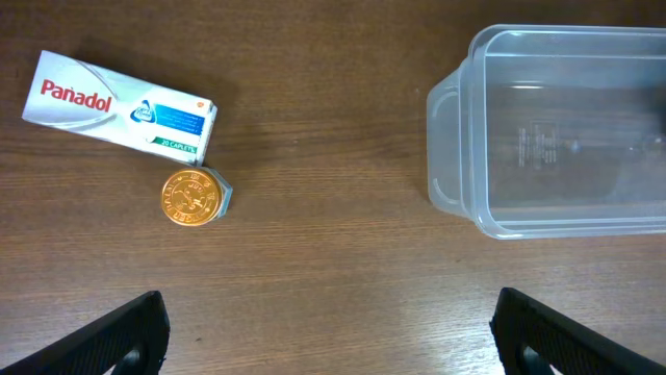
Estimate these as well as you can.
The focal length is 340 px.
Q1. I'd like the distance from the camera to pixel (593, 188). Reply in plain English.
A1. It's roughly 327 millimetres from the lens.

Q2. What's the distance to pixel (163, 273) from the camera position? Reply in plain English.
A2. Around 274 millimetres.

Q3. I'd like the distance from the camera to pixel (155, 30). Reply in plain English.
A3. It's about 273 millimetres away.

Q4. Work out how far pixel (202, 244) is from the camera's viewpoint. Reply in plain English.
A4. 279 millimetres.

